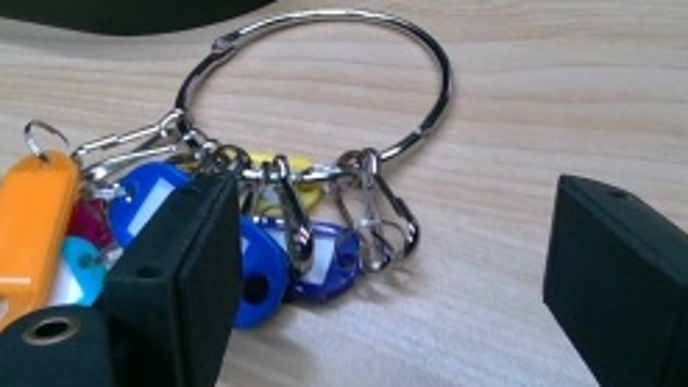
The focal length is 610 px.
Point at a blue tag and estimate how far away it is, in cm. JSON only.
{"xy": [151, 182], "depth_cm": 13.6}
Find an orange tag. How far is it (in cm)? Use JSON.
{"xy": [18, 246], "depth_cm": 14.1}
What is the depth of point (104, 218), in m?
0.15
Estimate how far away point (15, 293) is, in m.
0.14
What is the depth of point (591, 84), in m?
0.18
